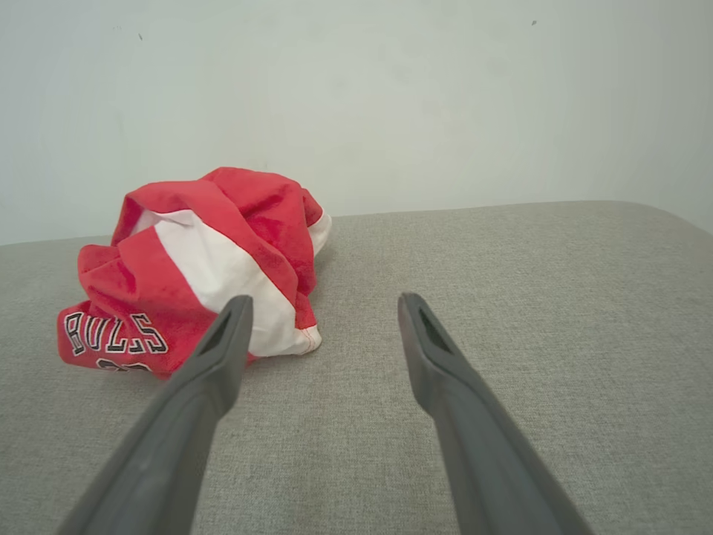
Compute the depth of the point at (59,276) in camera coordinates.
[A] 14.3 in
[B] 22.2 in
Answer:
A
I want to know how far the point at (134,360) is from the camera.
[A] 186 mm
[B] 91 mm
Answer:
A
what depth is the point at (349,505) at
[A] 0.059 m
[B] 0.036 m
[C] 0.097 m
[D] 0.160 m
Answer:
D
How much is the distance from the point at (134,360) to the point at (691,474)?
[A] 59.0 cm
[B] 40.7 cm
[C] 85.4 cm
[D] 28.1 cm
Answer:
D
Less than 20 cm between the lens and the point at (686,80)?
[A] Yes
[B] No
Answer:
B
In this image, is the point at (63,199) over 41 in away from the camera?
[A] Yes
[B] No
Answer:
B
